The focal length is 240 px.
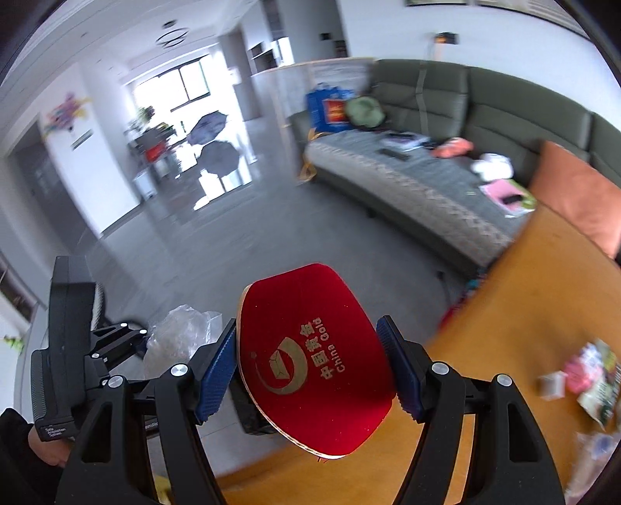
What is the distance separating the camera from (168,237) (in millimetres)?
1780

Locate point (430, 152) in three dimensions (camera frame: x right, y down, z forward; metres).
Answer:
(0.624, -0.566, 1.032)

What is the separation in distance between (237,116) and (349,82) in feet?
12.60

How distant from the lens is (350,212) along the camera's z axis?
1.48m

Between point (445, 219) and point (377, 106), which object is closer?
point (445, 219)

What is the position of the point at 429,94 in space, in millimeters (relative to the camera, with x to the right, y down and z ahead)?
(715, -1005, 1038)

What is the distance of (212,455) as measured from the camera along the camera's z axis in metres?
0.64

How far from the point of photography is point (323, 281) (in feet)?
0.32

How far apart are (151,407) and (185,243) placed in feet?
6.03

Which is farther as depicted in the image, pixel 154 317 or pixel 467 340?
pixel 154 317

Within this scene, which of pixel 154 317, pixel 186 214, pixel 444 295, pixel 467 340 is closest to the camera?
pixel 467 340

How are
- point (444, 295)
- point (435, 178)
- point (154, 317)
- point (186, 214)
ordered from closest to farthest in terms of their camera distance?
1. point (435, 178)
2. point (444, 295)
3. point (154, 317)
4. point (186, 214)

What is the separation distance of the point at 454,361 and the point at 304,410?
7.38 inches

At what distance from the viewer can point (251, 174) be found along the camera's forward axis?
2.27m

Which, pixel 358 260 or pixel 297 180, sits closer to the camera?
pixel 358 260

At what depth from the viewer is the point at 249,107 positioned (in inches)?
166.34

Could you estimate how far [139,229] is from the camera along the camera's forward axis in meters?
2.06

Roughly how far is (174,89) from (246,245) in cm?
502.6

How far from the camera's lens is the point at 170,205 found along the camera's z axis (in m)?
2.25

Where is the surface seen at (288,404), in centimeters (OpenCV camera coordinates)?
(-0.8, 5.1, 7.4)

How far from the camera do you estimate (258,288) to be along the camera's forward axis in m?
0.10

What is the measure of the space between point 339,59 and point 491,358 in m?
1.97

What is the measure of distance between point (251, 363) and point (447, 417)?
0.228 ft
